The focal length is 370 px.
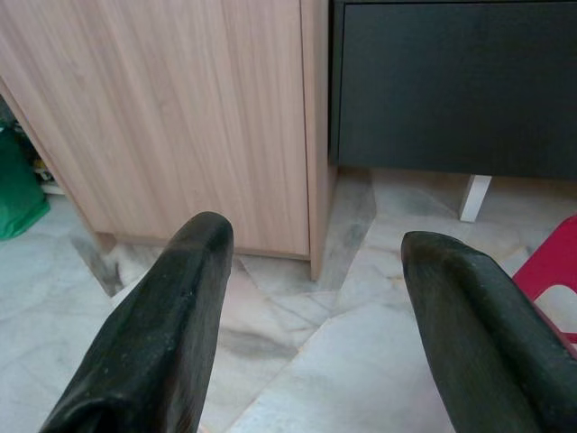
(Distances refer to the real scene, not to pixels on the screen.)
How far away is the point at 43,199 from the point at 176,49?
0.82m

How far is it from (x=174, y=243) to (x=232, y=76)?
1.670 ft

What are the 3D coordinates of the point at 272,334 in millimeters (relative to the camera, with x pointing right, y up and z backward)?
(-39, -244, -753)

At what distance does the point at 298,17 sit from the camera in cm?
46.7

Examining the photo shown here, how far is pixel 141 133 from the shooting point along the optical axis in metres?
0.65

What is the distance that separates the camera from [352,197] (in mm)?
1060

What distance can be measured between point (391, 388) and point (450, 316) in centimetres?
66.8

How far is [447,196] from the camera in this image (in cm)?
104.1

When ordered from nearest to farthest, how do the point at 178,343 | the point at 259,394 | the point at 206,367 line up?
the point at 178,343, the point at 206,367, the point at 259,394

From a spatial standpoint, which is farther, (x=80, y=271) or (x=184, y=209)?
(x=80, y=271)

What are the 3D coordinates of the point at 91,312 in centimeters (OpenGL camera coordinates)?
(-44.6, -21.7, -81.4)

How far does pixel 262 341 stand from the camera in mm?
742

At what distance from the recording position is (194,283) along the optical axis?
67 mm

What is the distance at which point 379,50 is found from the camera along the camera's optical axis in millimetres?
626

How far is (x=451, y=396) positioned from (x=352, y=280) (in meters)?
0.78

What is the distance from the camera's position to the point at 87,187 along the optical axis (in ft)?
2.54

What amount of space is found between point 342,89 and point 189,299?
681 mm

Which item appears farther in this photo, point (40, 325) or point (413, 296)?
point (40, 325)

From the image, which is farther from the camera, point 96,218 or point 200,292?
point 96,218

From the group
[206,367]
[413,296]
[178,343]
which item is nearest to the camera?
[178,343]

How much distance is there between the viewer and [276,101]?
0.56m

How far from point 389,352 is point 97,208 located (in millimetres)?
688

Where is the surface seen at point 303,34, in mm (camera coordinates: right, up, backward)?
(15, 237, -483)
